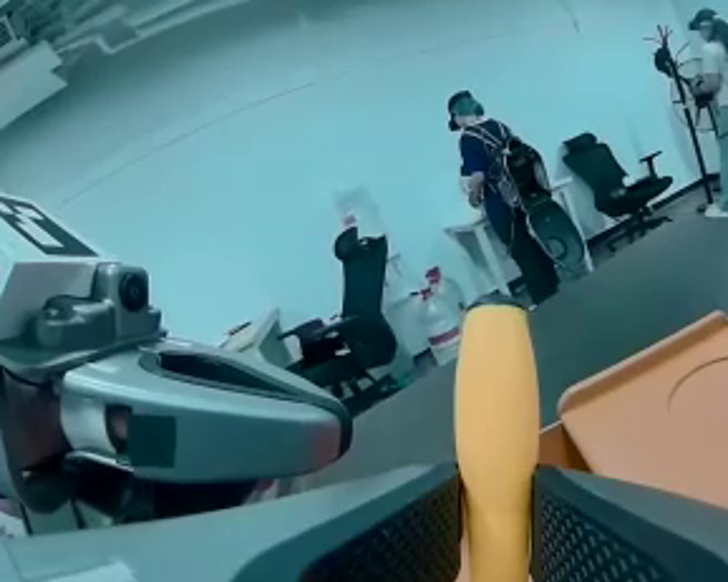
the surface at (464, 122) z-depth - 2201 mm
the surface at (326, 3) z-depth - 2615 mm
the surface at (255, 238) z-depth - 2759 mm
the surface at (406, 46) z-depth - 2681 mm
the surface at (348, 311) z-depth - 2254 mm
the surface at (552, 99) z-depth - 2759 mm
